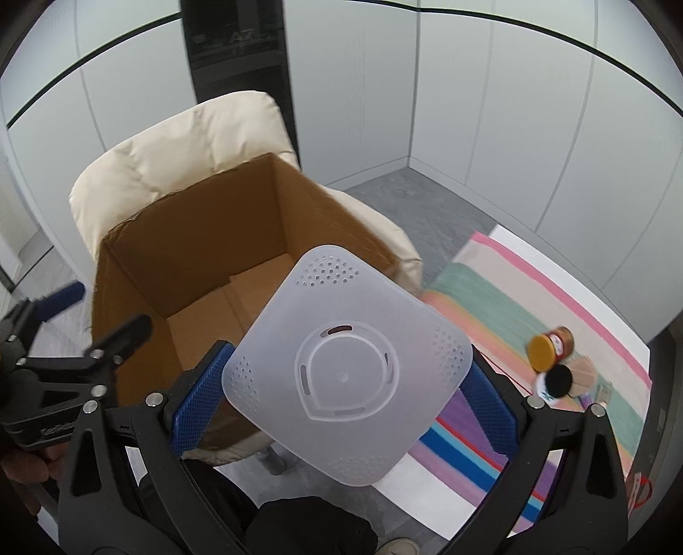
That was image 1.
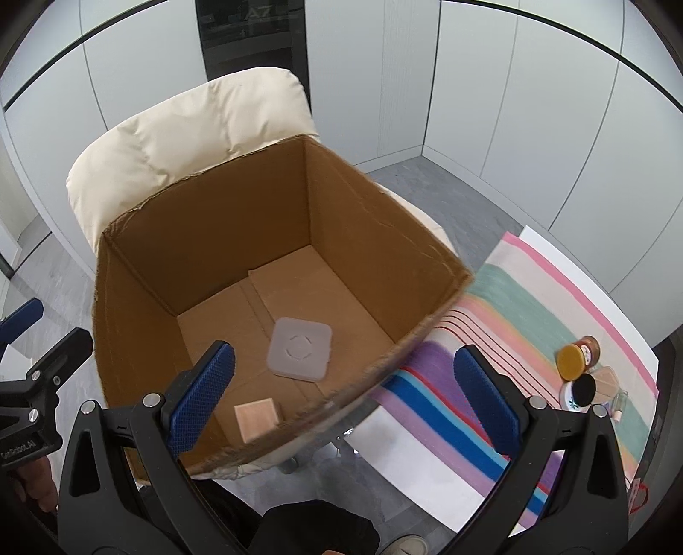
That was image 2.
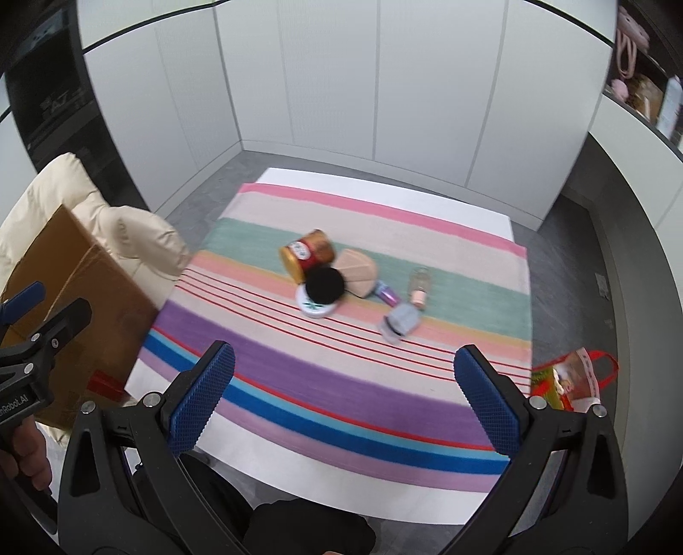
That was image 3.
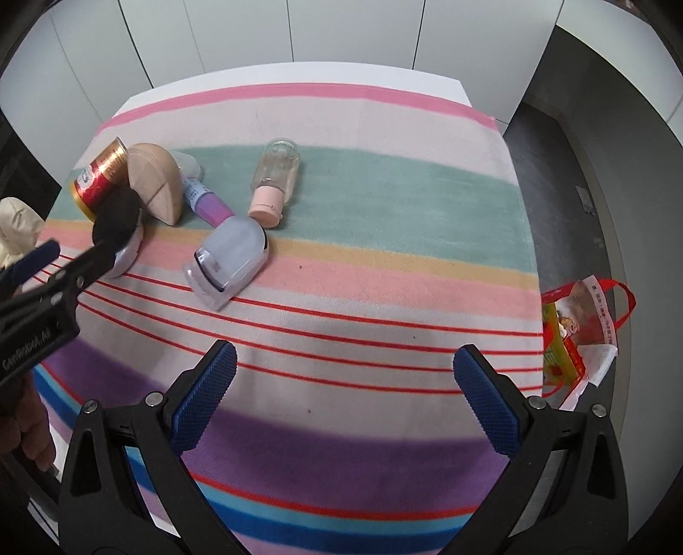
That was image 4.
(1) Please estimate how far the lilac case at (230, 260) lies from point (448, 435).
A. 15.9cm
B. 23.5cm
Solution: A.
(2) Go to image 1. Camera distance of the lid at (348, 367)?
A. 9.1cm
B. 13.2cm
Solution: A.
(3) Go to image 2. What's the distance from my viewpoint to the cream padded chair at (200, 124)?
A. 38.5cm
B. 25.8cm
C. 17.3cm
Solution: A.
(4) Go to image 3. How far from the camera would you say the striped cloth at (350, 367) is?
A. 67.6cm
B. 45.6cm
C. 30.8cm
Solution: C.
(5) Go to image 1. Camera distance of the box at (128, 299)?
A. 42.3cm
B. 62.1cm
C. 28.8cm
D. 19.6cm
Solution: C.
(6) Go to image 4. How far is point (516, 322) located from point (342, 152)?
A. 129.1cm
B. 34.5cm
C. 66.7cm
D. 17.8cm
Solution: D.
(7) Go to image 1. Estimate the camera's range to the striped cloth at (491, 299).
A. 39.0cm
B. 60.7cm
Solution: A.
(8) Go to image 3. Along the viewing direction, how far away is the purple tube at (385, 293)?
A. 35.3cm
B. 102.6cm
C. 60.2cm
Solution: A.
